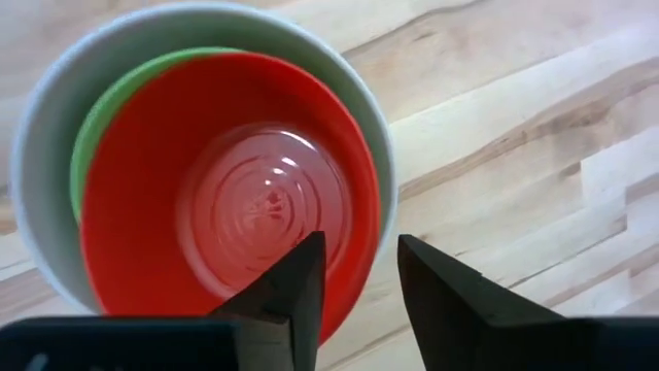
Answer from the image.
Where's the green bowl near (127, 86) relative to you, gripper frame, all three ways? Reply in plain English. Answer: Roughly 8.9 cm left, 4.9 cm up and 3.5 cm forward.
